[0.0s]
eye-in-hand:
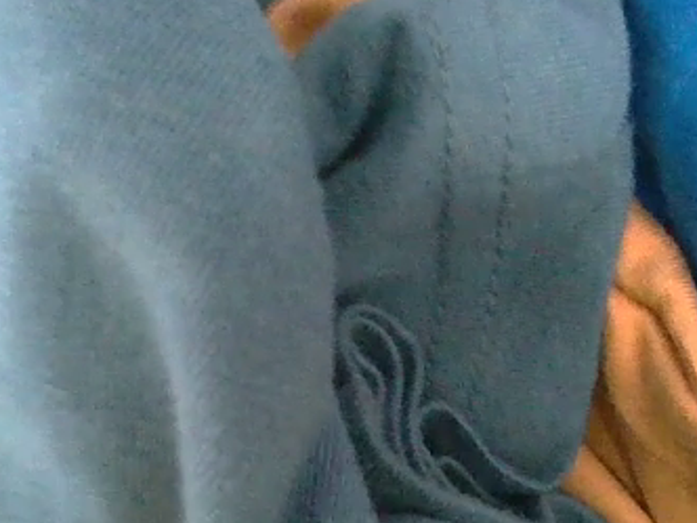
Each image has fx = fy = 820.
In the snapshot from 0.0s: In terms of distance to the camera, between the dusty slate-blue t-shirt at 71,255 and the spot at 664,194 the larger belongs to the spot at 664,194.
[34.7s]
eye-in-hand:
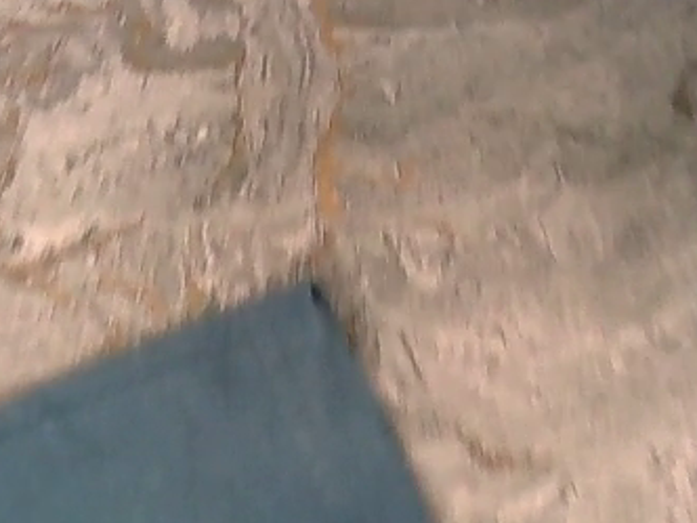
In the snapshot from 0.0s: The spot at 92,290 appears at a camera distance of sixty-six millimetres.
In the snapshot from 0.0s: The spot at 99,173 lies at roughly sixty-one millimetres from the camera.
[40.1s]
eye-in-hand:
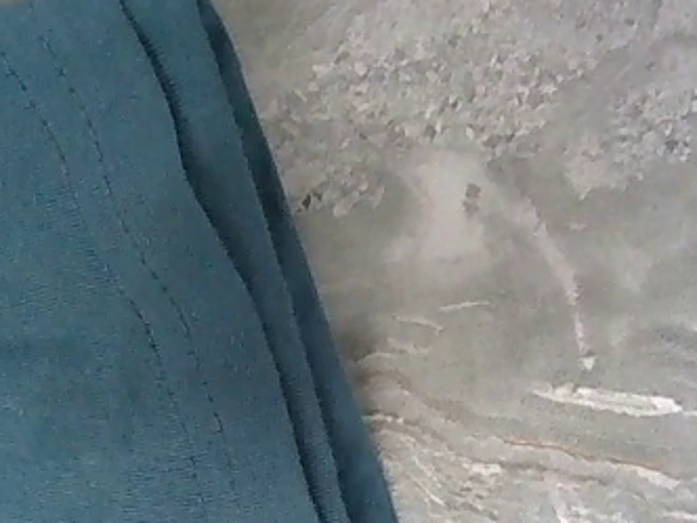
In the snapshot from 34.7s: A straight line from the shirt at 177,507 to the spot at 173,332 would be thirty-six millimetres long.
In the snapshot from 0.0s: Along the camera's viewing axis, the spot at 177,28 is sixty-four millimetres out.
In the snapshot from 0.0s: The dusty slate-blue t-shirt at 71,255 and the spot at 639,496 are seventy-four millimetres apart.
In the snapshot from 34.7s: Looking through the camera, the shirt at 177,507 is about one hundred sixty-four millimetres away.
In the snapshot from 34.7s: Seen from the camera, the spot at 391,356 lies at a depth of one hundred sixty-three millimetres.
